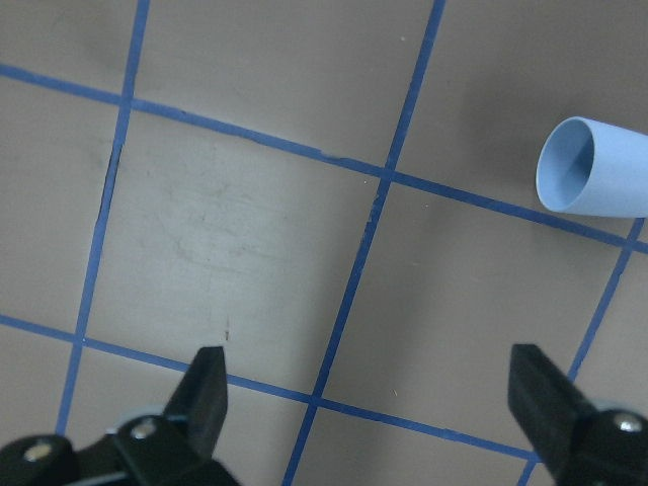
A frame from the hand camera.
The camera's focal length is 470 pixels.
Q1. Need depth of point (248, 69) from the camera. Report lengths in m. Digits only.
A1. 0.408

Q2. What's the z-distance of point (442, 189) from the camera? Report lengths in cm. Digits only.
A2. 43.2

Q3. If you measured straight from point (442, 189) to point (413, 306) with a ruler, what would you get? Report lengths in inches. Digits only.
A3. 4.5

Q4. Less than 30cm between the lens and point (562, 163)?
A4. No

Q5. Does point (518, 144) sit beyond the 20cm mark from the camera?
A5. Yes

